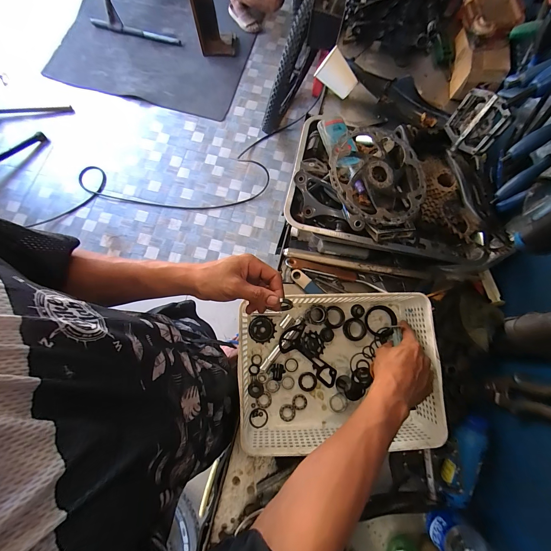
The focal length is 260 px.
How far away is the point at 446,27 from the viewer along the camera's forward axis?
0.677 m

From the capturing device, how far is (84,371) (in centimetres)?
22.0

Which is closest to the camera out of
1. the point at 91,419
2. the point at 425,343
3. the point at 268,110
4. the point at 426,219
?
the point at 91,419

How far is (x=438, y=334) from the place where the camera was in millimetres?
537

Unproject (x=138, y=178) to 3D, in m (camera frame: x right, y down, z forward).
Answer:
(-0.817, -0.578, 1.571)

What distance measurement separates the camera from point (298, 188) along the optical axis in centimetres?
52.5

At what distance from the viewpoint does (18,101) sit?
171.8 centimetres

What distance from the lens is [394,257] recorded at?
57.9 centimetres

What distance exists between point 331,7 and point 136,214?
52.19 inches

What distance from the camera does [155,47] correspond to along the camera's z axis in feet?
5.764

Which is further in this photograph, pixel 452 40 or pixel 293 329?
pixel 452 40

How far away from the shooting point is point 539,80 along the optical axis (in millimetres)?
320

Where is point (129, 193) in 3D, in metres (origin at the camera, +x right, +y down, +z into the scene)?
(-0.855, -0.481, 1.551)

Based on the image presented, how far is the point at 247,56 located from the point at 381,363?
2.135m

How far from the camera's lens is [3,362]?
0.561 ft

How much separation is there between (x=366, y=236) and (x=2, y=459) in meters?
0.504

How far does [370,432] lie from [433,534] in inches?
10.36

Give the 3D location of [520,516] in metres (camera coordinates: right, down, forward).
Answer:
(0.348, 0.341, 0.374)

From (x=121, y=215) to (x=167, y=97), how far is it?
0.847 m

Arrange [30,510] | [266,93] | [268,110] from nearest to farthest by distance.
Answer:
1. [30,510]
2. [268,110]
3. [266,93]

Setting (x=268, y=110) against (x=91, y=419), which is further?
(x=268, y=110)

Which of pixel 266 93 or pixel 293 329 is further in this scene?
pixel 266 93

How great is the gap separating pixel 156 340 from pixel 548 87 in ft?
1.892
